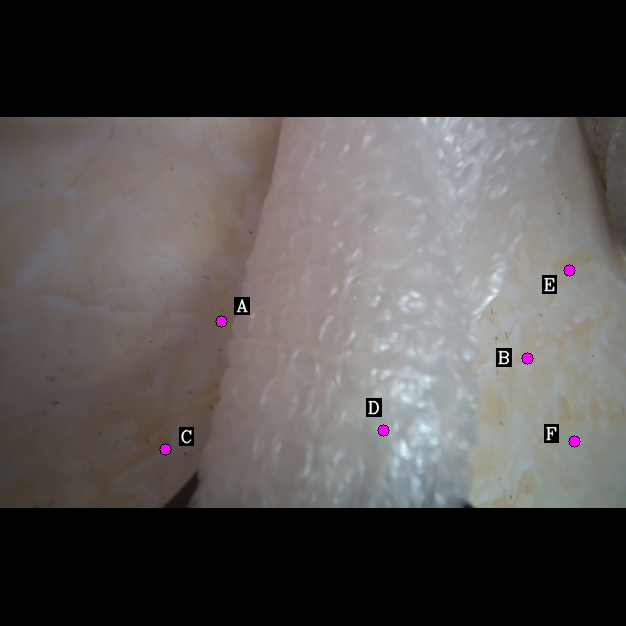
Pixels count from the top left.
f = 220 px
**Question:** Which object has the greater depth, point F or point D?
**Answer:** point F

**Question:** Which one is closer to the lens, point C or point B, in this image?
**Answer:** point C

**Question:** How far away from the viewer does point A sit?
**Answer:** 10.3 cm

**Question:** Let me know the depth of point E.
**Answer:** 19.4 cm

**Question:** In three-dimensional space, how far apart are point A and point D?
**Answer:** 8.0 cm

